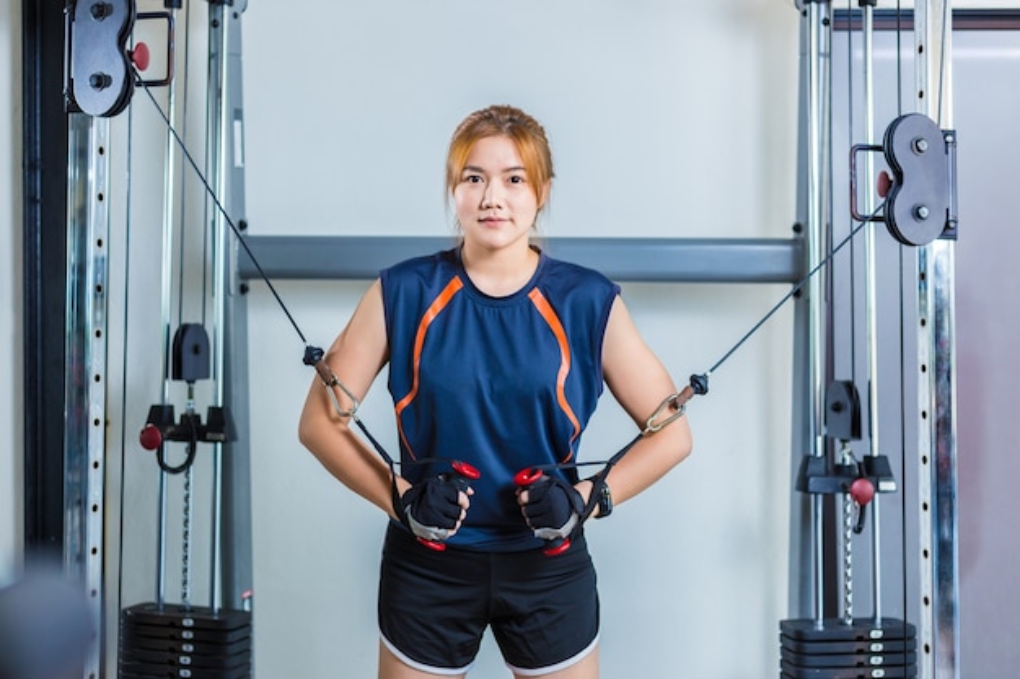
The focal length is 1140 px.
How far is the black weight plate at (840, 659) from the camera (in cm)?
216.4
